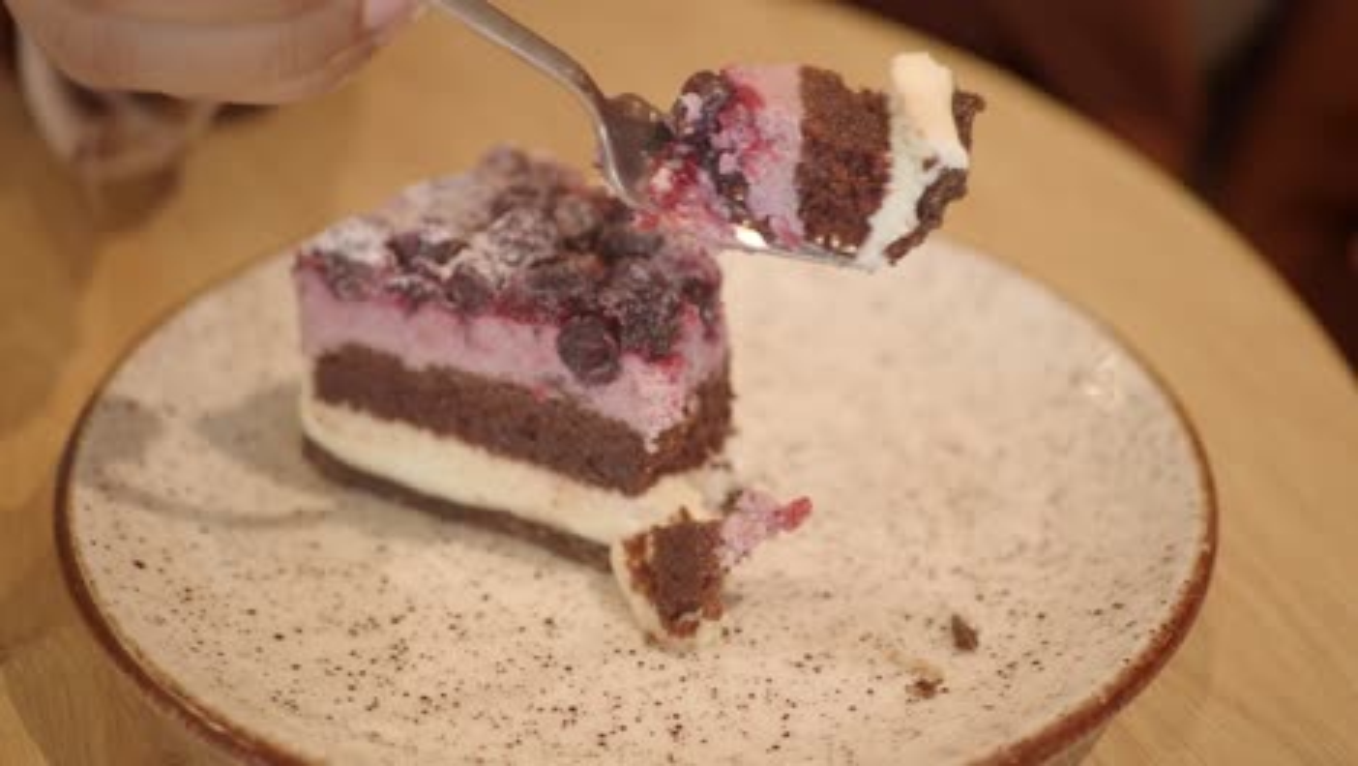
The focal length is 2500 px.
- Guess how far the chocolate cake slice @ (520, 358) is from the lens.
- Around 0.445 meters
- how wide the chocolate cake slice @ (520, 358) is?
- Around 0.064 meters
